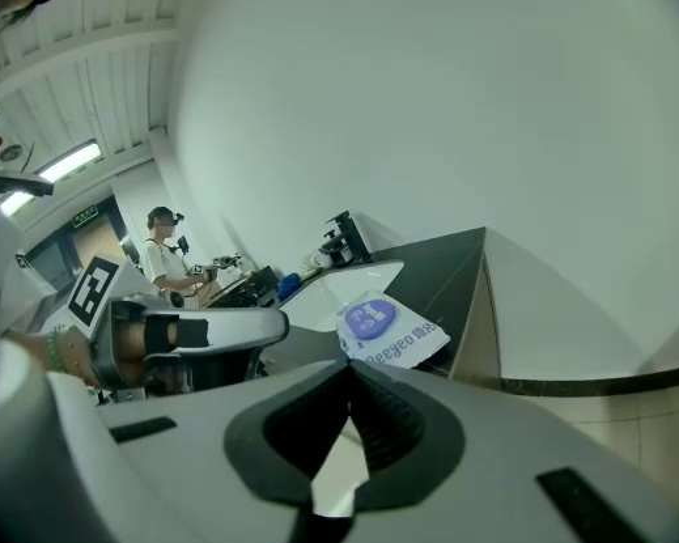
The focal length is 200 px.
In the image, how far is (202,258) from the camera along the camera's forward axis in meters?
1.997

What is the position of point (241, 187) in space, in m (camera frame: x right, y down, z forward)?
(-0.609, -0.511, 1.099)

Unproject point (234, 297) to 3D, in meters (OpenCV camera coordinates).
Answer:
(-0.642, 0.162, 1.138)

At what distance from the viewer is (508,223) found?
383mm

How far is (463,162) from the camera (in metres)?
0.385

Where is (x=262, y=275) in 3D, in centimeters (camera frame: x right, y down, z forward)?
(-51.4, 2.8, 127.4)

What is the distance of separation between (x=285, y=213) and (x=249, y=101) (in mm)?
571

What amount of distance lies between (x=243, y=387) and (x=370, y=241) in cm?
67.0

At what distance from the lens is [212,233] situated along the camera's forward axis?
6.624 feet

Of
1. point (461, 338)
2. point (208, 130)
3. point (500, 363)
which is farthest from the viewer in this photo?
point (208, 130)

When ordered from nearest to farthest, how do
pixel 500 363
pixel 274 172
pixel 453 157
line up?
1. pixel 453 157
2. pixel 500 363
3. pixel 274 172

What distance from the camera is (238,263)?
153.4cm

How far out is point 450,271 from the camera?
0.341m

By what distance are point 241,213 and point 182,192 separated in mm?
1352

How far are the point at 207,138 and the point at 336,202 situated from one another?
47.78 inches

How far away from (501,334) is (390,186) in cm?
61.0

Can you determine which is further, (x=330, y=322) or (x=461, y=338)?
(x=330, y=322)

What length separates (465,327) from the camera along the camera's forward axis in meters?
0.213

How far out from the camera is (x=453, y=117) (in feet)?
1.116

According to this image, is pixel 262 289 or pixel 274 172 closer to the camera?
pixel 274 172

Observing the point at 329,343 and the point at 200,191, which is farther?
the point at 200,191

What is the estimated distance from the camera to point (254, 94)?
0.652m

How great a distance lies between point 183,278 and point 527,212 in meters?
1.844
